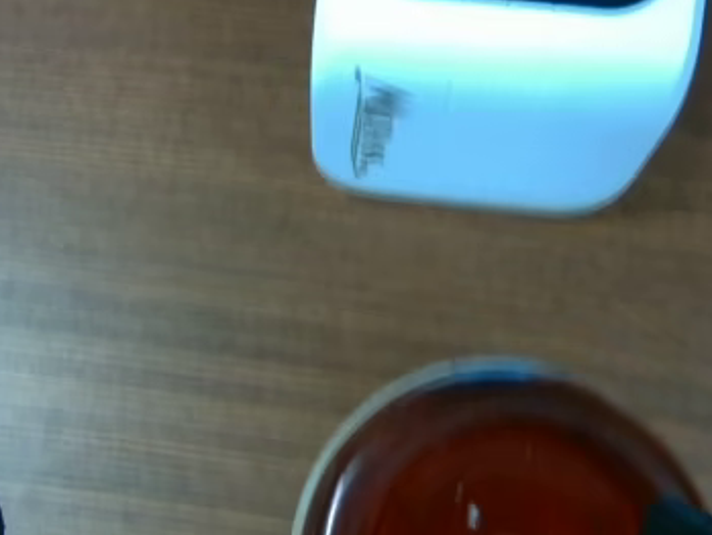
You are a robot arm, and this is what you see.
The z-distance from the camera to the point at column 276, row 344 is 19cm.
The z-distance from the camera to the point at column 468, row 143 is 17cm.
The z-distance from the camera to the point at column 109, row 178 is 21cm.
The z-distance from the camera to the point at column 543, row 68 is 15cm.
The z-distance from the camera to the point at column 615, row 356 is 19cm.
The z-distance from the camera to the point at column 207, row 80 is 22cm.
